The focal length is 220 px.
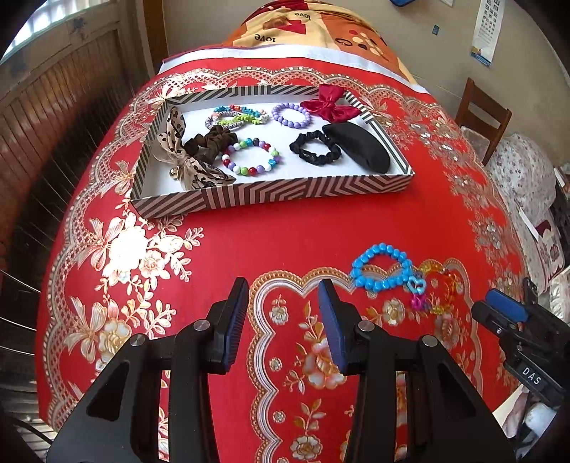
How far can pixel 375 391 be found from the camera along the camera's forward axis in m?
0.047

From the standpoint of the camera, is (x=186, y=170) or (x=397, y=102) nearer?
(x=186, y=170)

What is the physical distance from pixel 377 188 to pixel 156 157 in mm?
273

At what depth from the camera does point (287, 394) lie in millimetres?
148

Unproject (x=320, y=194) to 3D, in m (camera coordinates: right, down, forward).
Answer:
(0.042, -0.043, 0.236)

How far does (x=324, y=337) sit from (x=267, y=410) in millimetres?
82

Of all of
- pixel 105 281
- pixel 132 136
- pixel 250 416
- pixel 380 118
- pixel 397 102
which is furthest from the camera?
pixel 397 102

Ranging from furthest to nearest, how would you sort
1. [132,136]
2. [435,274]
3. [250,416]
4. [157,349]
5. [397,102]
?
[397,102] > [132,136] > [435,274] > [250,416] > [157,349]

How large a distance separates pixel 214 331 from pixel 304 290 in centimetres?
12.6

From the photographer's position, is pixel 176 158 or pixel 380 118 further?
pixel 380 118

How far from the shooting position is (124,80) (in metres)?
0.404

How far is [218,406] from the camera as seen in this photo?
136mm

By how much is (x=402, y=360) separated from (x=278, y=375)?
0.411 feet

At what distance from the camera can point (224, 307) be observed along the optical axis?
0.093m

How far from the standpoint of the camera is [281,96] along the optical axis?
33.1cm

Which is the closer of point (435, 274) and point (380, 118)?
point (435, 274)

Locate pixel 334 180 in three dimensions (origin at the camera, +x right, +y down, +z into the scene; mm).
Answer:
(54, -54, 216)

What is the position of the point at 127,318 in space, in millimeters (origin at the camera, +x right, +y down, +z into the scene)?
(-148, 82, 161)

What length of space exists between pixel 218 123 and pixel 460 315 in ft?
1.386

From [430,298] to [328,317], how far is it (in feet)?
0.588

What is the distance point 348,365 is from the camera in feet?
0.213

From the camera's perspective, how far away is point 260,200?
0.224m

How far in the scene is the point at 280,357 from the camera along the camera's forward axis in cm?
16.4
